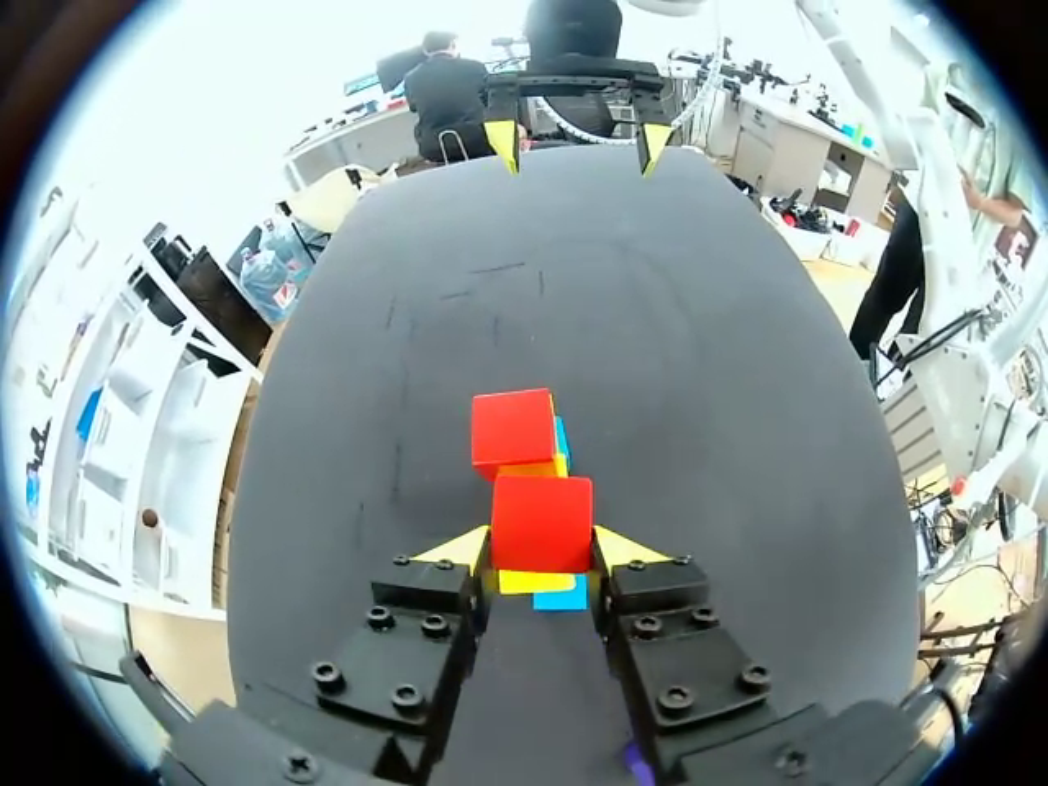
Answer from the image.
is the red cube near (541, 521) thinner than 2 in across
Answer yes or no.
yes
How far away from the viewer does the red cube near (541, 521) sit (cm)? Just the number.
9.5
